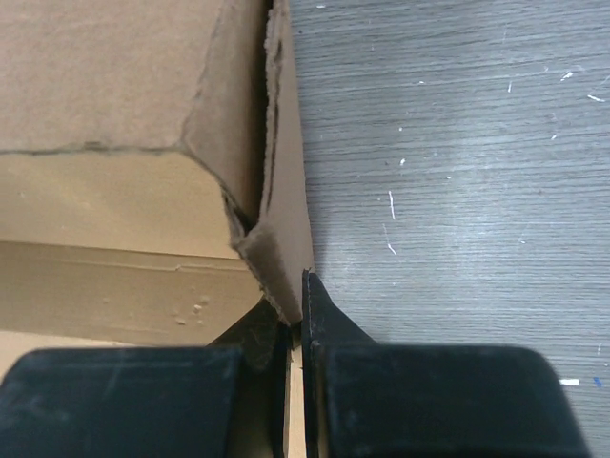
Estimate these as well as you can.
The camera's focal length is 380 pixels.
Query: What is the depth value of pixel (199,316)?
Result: The camera is 0.223 m from pixel (199,316).
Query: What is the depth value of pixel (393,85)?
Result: The camera is 0.196 m from pixel (393,85).
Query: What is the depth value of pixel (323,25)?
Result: The camera is 0.193 m from pixel (323,25).
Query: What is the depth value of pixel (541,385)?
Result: The camera is 0.032 m from pixel (541,385).
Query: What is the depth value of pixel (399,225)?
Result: The camera is 0.217 m from pixel (399,225).
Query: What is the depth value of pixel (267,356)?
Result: The camera is 0.074 m from pixel (267,356).
